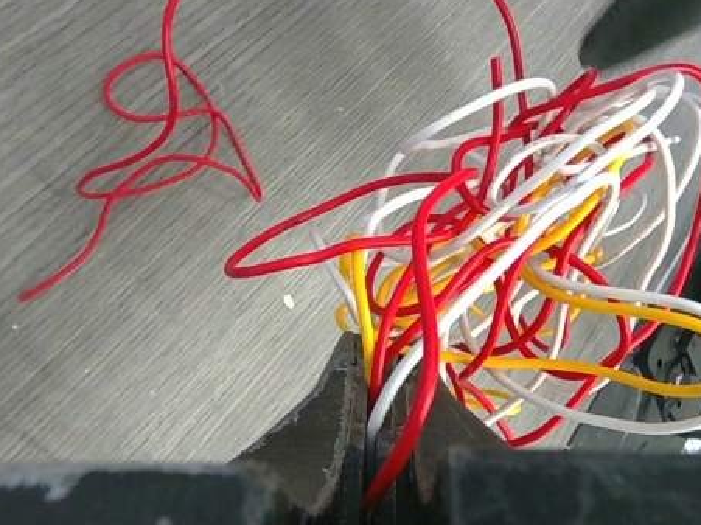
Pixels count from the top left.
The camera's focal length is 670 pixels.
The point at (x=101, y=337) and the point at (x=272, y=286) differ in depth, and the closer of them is the point at (x=101, y=337).
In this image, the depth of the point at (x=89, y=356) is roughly 8.8 in.
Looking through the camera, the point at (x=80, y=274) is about 8.7 in away.
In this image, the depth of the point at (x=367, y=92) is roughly 11.4 in.
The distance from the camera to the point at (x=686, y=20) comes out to 6.5 in.
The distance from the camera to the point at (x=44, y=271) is 8.5 in.
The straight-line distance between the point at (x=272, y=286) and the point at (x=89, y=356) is 2.8 in.
